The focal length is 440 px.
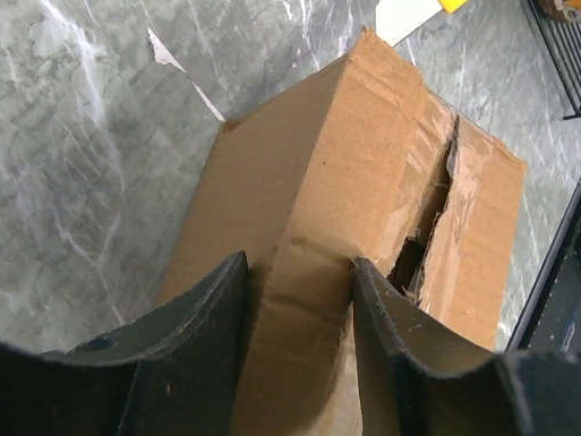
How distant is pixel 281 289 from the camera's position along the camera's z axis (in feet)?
0.439

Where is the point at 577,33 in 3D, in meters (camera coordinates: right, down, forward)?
(0.365, -0.235, 0.535)

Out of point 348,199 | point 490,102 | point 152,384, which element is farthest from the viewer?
point 490,102

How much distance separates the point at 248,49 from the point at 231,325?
21.8 centimetres

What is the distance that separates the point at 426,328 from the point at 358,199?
6.9 centimetres

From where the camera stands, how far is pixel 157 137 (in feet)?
0.827

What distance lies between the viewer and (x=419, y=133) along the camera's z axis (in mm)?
165

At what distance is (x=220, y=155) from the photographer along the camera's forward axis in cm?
24.7

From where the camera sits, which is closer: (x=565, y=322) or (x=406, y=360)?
(x=406, y=360)

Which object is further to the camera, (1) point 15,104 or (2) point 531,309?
(2) point 531,309

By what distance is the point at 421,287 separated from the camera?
0.542ft

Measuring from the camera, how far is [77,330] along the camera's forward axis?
23.0 centimetres

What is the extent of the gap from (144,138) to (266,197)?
0.119 m

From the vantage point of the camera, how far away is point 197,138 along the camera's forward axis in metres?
0.265

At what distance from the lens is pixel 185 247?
0.778 ft

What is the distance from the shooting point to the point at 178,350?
2.93 inches

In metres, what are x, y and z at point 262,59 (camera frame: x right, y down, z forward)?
(-0.018, -0.104, 0.290)

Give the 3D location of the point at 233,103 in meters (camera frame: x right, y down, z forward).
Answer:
(-0.035, -0.072, 0.279)

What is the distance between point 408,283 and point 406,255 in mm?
11

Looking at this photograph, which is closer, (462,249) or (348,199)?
(348,199)

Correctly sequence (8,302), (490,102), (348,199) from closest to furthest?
1. (348,199)
2. (8,302)
3. (490,102)

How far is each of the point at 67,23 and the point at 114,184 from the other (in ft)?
0.274

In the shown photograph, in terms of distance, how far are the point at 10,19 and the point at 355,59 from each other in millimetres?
171
